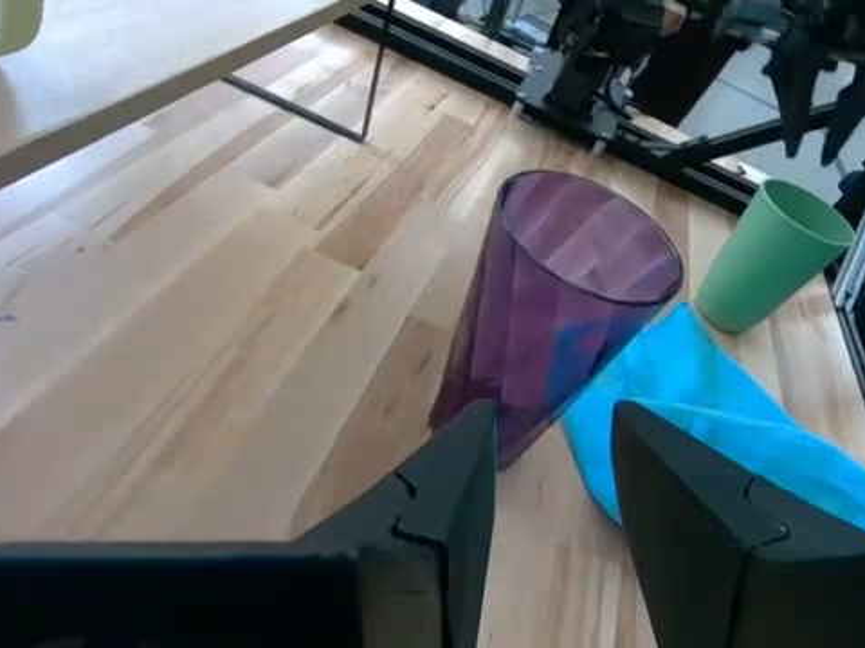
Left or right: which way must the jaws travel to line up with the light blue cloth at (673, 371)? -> Right for the light blue cloth at (673, 371).
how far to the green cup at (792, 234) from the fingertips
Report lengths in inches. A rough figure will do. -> Approximately 16 inches.
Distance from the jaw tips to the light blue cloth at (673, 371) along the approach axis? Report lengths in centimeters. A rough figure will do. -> Close to 32 centimeters.
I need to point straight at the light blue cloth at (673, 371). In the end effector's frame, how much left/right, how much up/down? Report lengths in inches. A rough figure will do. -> The gripper should go 4 inches to the right and 5 inches down.
